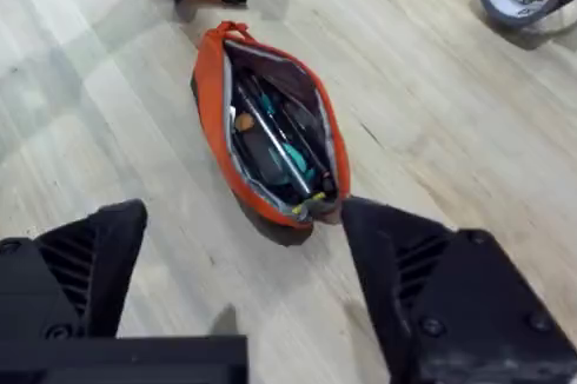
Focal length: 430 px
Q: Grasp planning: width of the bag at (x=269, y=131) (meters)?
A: 0.11
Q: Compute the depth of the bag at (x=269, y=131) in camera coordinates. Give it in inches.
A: 17
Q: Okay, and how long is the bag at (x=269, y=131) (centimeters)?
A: 22
